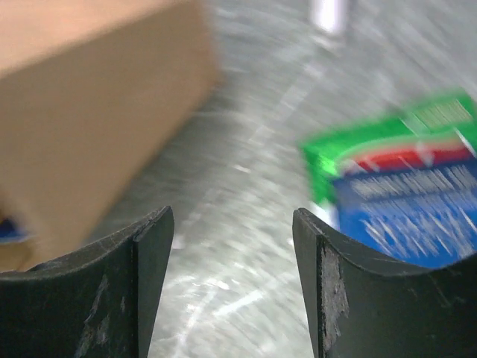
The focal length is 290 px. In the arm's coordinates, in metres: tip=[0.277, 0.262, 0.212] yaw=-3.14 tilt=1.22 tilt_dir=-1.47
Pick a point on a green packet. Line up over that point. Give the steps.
Green packet: pixel (440, 121)
Going straight down, the gripper lands at: (286, 246)
Offset right in the image ≈ 0.168 m
Offset up in the image ≈ 0.119 m
Image right, in the arm's axes = (cos(yaw), sin(yaw)) = (cos(-3.14), sin(-3.14)) = (-1.000, -0.002)
Image up, in the arm's axes = (-sin(yaw), cos(yaw)) = (0.002, -1.000)
Move = offset right × image right + offset up × image up = 0.168 × (-1.000, -0.002) + 0.119 × (0.002, -1.000) = (-0.168, -0.119) m
New position = tip + move = (0.277, 0.262) + (-0.168, -0.119) = (0.109, 0.143) m
Length of the move = √((-0.168)² + (-0.119)²) = 0.206 m
Lined up already (within 0.02 m)? 0.206 ≥ 0.02, so no
